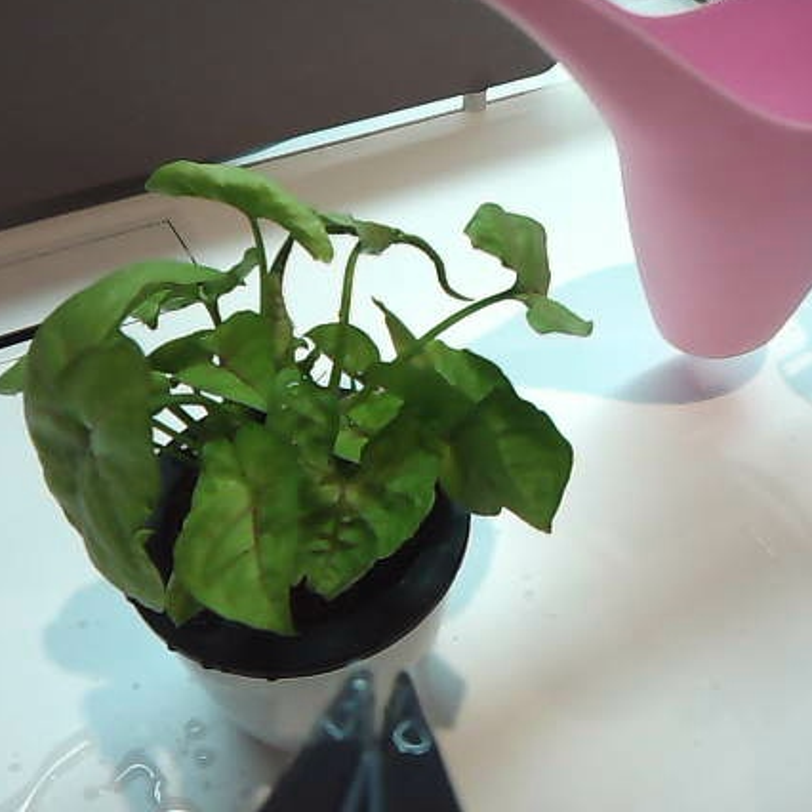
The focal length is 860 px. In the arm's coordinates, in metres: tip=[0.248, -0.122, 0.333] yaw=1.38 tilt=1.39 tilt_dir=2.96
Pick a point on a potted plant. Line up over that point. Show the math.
Potted plant: at (317, 450)
Where the gripper would land: below the picture
Gap right in the picture ≈ -0.037 m
Gap up in the picture ≈ 0.130 m
Picture right, in the arm's axes = (cos(yaw), sin(yaw)) = (cos(1.38), sin(1.38)) = (0.190, 0.982)
Picture up, in the arm's axes = (-sin(yaw), cos(yaw)) = (-0.982, 0.190)
Move = gap right * picture right + gap up * picture up = -0.037 * (0.190, 0.982) + 0.130 * (-0.982, 0.190) = (-0.135, -0.012) m
Goal = tip + move = (0.248, -0.122) + (-0.135, -0.012) = (0.113, -0.134) m
Distance to move = sqrt((-0.135)^2 + (-0.012)^2) = 0.136 m
Lined up to begin with (within 0.02 m)? 0.136 >= 0.02, so no
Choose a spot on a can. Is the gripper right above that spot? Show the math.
Can: at (774, 145)
Where the gripper would land: below the picture
Gap right in the picture ≈ 0.134 m
Gap up in the picture ≈ 0.290 m
Picture right, in the arm's axes = (cos(yaw), sin(yaw)) = (cos(1.38), sin(1.38)) = (0.190, 0.982)
Picture up, in the arm's axes = (-sin(yaw), cos(yaw)) = (-0.982, 0.190)
Move = gap right * picture right + gap up * picture up = 0.134 * (0.190, 0.982) + 0.290 * (-0.982, 0.190) = (-0.259, 0.187) m
Goal = tip + move = (0.248, -0.122) + (-0.259, 0.187) = (-0.011, 0.065) m
Distance to move = sqrt((-0.259)^2 + 0.187^2) = 0.319 m
Lined up (within 0.02 m)? 0.319 >= 0.02, so no
